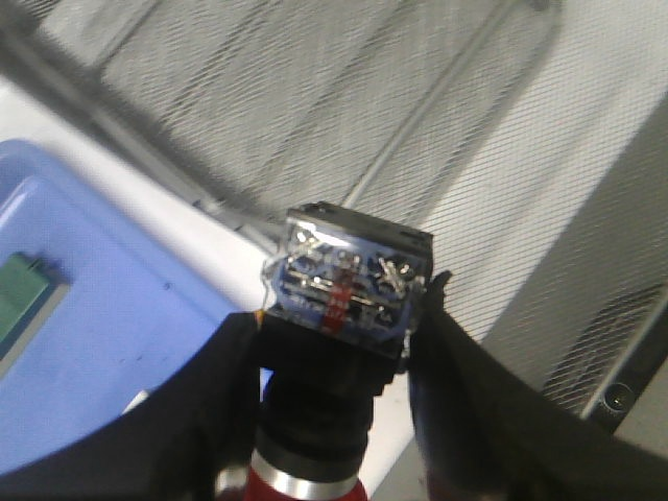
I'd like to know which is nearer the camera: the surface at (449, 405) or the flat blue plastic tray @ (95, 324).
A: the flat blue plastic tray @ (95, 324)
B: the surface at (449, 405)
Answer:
B: the surface at (449, 405)
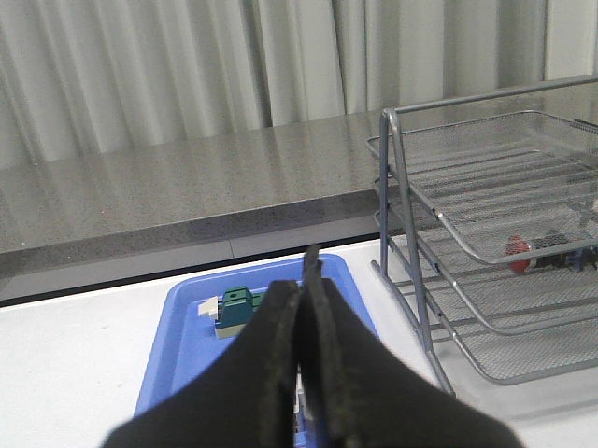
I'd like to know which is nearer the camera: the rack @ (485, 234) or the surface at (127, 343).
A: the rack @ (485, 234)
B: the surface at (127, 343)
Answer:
A: the rack @ (485, 234)
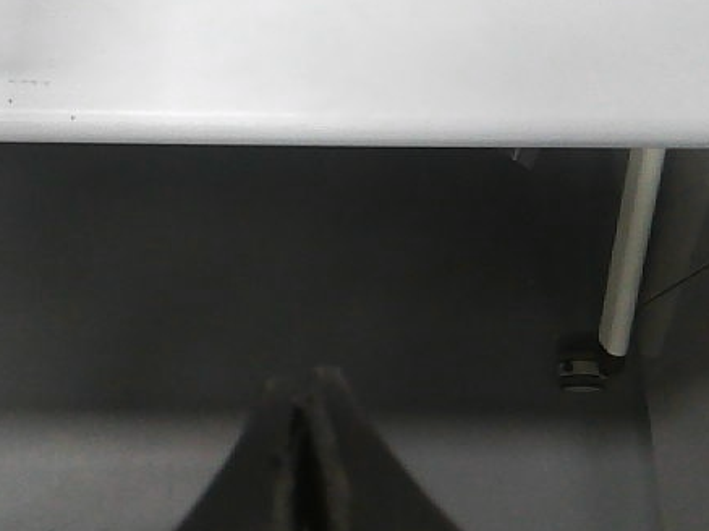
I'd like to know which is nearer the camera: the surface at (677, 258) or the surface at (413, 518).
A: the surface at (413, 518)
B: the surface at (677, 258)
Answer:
A: the surface at (413, 518)
